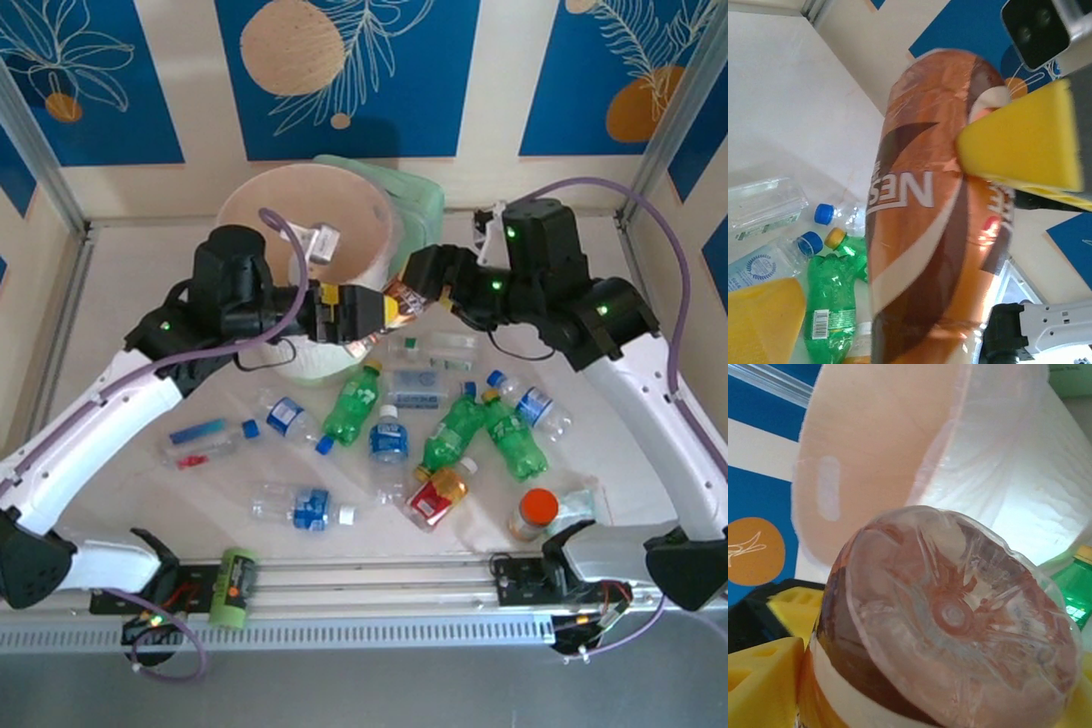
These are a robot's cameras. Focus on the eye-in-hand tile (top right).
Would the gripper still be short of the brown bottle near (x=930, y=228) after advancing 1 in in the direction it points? no
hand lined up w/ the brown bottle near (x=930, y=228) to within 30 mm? yes
